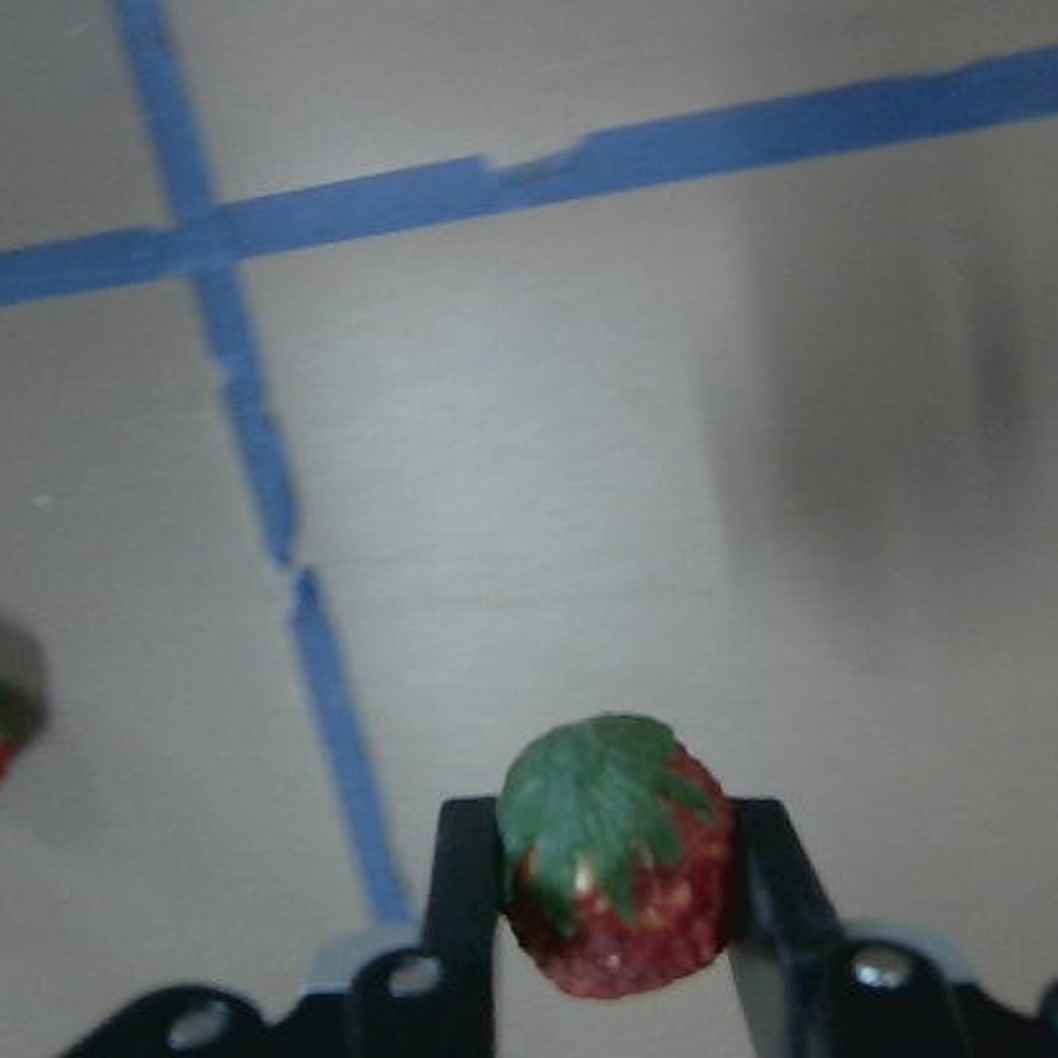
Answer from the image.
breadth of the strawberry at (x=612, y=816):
28 mm
